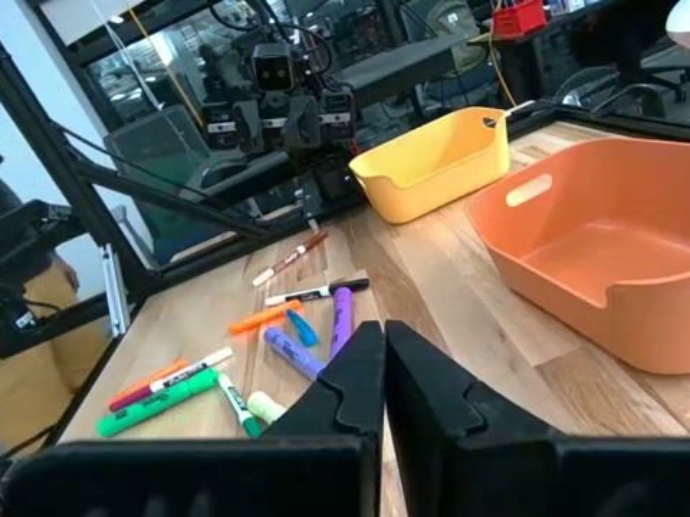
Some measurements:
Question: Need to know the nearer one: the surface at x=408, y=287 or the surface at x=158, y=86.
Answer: Out of the surface at x=408, y=287 and the surface at x=158, y=86, closest to the camera is the surface at x=408, y=287.

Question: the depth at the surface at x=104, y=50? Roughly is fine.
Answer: The surface at x=104, y=50 has a depth from the camera of 3.3 m.

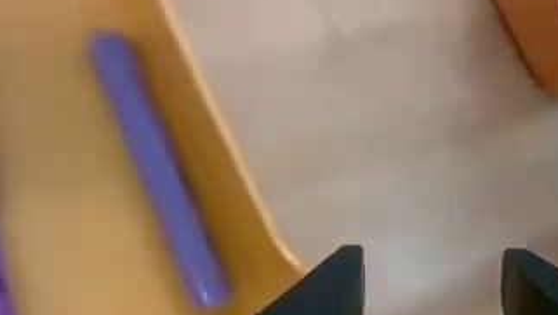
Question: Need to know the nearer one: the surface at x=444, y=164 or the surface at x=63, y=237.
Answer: Out of the surface at x=444, y=164 and the surface at x=63, y=237, closest to the camera is the surface at x=63, y=237.

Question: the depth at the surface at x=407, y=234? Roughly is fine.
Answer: The surface at x=407, y=234 has a depth from the camera of 0.3 m.

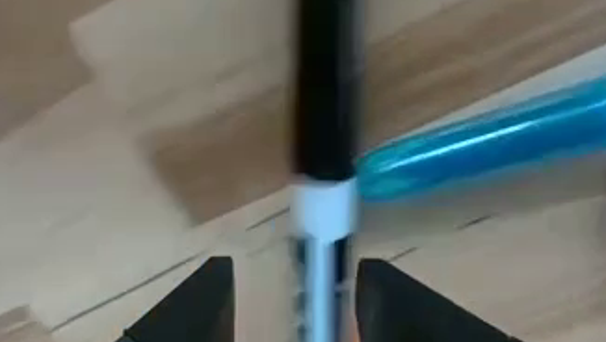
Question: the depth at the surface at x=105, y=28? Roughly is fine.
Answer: The surface at x=105, y=28 has a depth from the camera of 0.1 m.

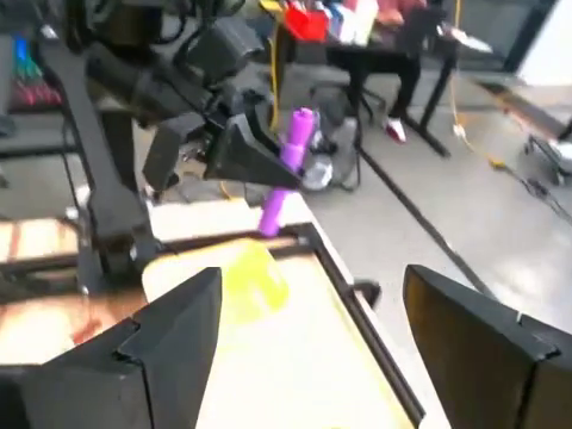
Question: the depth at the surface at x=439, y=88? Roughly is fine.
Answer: The surface at x=439, y=88 has a depth from the camera of 3.1 m.

